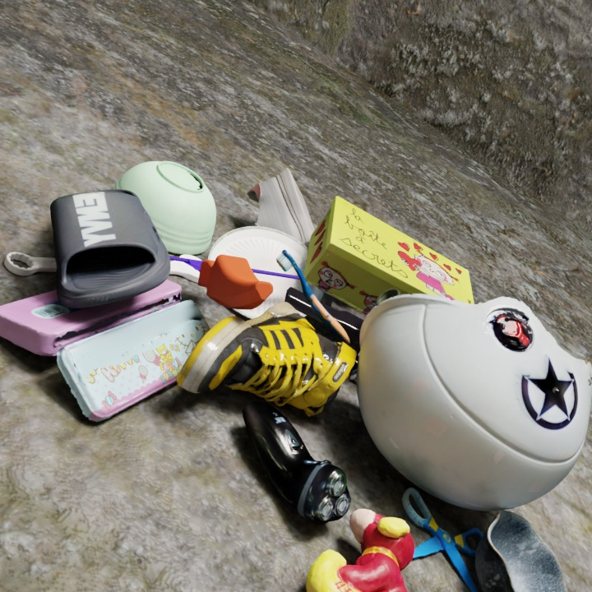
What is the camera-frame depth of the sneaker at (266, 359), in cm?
78.6
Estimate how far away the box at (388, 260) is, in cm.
99.4
